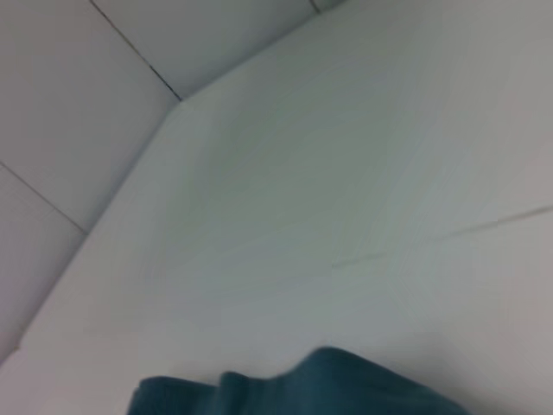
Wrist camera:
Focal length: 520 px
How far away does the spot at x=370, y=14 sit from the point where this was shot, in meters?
0.737 meters.

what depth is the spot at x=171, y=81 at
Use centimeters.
108.2 centimeters.

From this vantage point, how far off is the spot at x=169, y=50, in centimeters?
102.5 centimeters.

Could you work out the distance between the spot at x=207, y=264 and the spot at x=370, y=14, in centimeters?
43.4 centimeters.

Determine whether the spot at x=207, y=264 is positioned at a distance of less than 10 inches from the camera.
No.

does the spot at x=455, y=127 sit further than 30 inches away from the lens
No.

